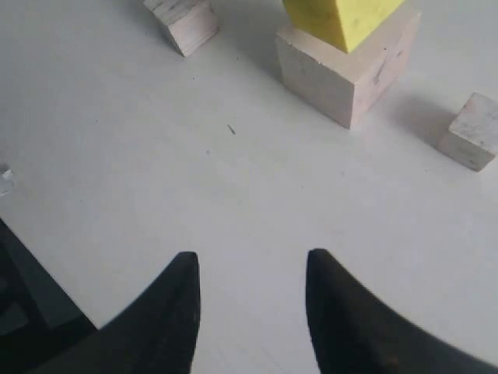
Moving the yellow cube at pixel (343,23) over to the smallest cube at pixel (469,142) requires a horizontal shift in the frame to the right.
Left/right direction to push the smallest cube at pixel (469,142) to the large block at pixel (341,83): left.
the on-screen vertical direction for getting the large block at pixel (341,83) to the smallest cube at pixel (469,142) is down
